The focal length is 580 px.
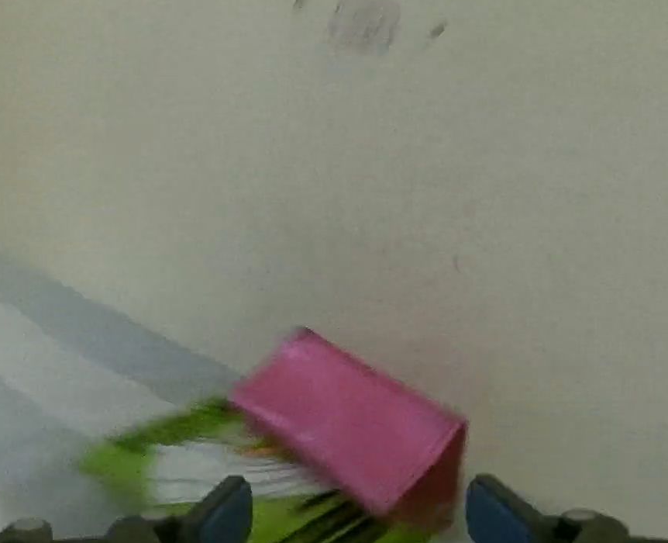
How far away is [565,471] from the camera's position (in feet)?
0.779

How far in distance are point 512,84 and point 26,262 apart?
1.083 ft

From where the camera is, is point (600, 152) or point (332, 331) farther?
point (332, 331)

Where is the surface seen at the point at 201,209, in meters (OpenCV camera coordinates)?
(-0.067, -0.033, 0.290)

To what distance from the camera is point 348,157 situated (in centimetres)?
25.1

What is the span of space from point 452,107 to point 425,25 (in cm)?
3.7

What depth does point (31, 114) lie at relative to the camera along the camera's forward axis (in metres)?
0.336

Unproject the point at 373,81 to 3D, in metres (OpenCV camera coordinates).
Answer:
(0.016, -0.082, 0.239)

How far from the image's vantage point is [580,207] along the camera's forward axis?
0.213 metres

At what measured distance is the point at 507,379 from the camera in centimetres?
24.1

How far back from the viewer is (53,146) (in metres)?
0.332

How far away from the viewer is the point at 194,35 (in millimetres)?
271

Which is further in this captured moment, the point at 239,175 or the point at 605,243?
the point at 239,175

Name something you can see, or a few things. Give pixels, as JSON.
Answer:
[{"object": "pink box", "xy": [352, 430]}]

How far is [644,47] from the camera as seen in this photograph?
189 millimetres

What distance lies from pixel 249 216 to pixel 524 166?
0.131 metres

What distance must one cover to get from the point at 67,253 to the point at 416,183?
23.2cm

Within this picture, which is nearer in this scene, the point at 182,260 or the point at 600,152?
the point at 600,152
